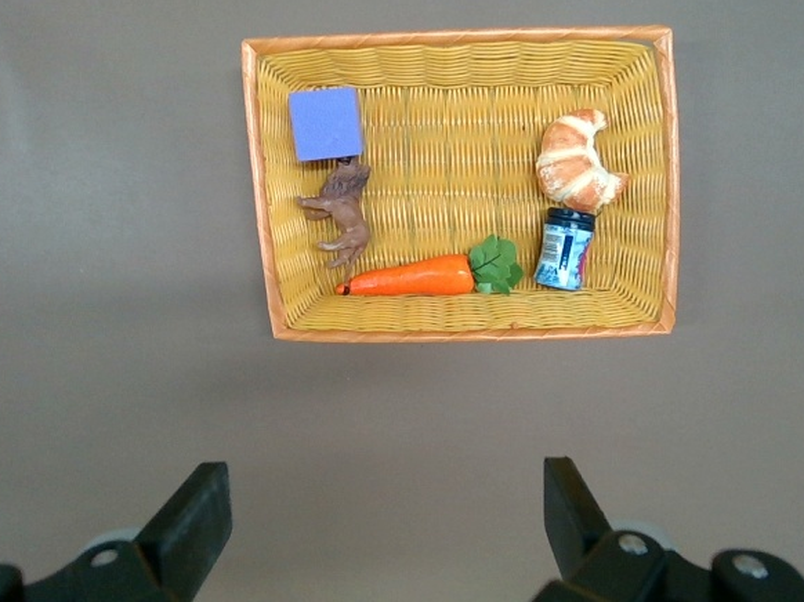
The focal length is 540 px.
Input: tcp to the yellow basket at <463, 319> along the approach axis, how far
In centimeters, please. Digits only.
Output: 36.5
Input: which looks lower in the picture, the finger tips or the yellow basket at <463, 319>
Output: The finger tips
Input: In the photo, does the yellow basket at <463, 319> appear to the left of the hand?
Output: No
